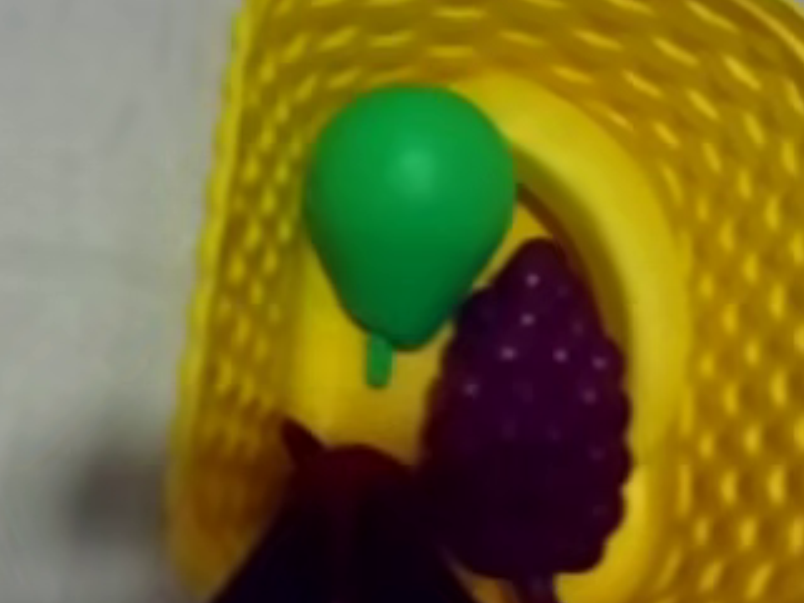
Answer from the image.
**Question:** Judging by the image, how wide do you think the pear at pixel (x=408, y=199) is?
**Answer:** To fit around the pear at pixel (x=408, y=199), the fingers should spread 2.4 inches.

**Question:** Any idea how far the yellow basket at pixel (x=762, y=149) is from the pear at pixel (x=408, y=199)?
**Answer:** distance from the yellow basket at pixel (x=762, y=149) to the pear at pixel (x=408, y=199) is roughly 4.6 inches

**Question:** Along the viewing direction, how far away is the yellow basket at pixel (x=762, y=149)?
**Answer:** The depth at the yellow basket at pixel (x=762, y=149) is 11.6 inches.

